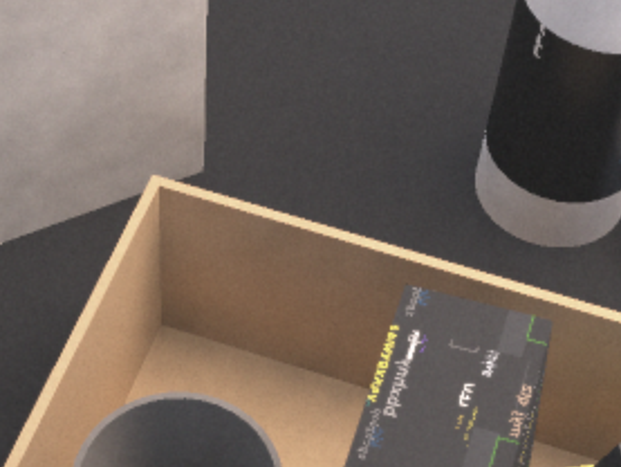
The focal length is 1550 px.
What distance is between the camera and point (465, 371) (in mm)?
597

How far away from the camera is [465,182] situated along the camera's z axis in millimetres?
909

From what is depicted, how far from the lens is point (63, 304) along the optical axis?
837mm

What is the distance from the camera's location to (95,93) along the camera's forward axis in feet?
2.643

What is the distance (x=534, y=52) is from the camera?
0.787 metres
